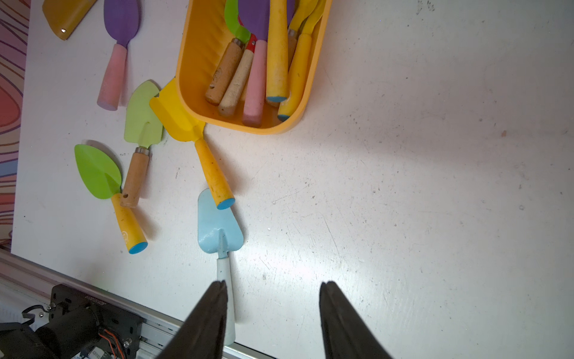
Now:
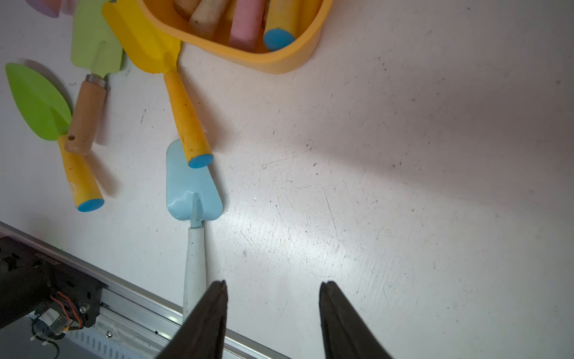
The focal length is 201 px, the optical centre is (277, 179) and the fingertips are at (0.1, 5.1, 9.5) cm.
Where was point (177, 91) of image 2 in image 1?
[205, 154]
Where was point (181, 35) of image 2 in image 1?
[207, 119]
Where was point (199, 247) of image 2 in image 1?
[226, 275]
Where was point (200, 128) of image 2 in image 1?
[223, 179]
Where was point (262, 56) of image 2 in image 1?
[266, 130]
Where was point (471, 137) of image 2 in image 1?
[428, 165]
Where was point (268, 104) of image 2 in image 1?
[273, 155]
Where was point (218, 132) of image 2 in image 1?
[236, 180]
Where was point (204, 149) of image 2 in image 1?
[228, 194]
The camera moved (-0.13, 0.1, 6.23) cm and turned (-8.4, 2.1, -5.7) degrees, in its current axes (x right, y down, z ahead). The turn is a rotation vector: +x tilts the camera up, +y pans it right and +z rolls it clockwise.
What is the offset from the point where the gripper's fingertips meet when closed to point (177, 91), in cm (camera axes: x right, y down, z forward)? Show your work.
Same point in image 1: (205, 154)
Lens distortion: small, but non-square pixels can throw off triangulation
Estimated depth ≈ 21.3 cm
Right of the camera ≈ -10.5 cm
Down from the camera ≈ -8.6 cm
Offset = (right, down, depth) - fingertips = (-10.5, -8.6, 21.3) - (0.1, 5.1, 9.5) = (-10.6, -13.7, 11.8) cm
Between the fingers? no
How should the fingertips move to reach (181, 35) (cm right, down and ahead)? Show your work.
Same point in image 1: (207, 119)
Lens distortion: small
Without the rotation = (207, 119) rotated by (8.4, -2.1, 5.7) degrees = (202, 76)
Parallax in y = 76 - 35 = 41 px
Pixels from centre = 76 - 179 = -103 px
Depth = (focal length × move down - pixels from centre × move ahead) / parallax = (201 × 0.1 - (-103) × 6.23) / 41 = (20.1 - (-641.69)) / 41 = 661.79 / 41 = 16.1 cm
Right of the camera ≈ -7.6 cm
Down from the camera ≈ -10.8 cm
Offset = (right, down, depth) - fingertips = (-7.6, -10.8, 16.1) - (0.1, 5.1, 9.5) = (-7.7, -15.9, 6.6) cm
Between the fingers? no
